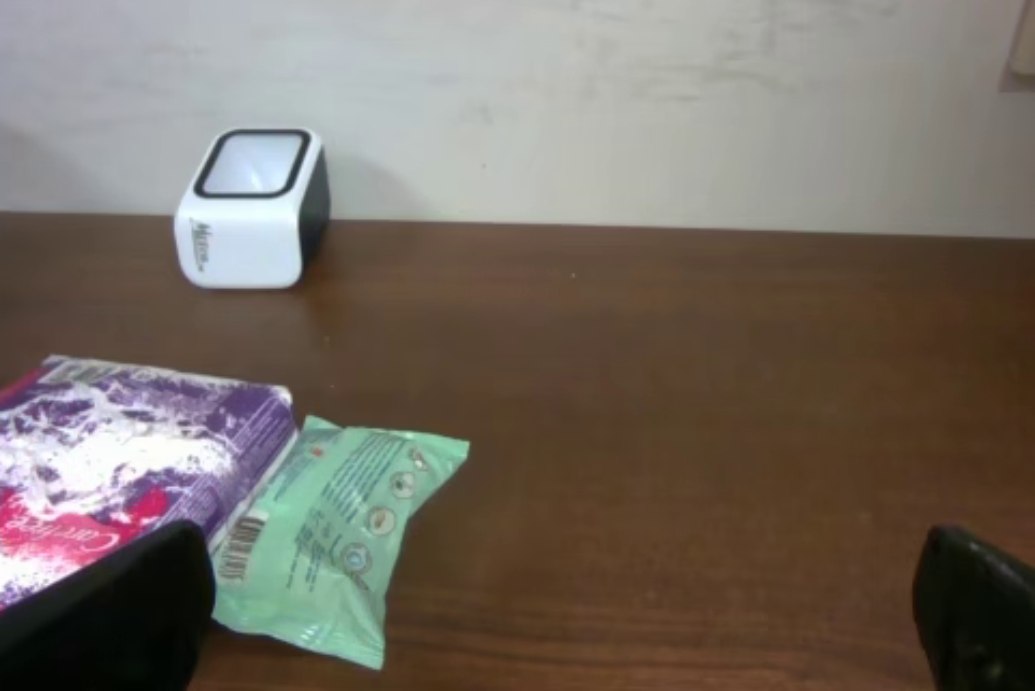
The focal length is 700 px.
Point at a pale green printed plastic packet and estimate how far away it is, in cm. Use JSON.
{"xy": [310, 547], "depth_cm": 26.0}
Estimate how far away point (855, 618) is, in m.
0.284
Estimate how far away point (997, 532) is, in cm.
32.4
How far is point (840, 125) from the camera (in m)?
0.570
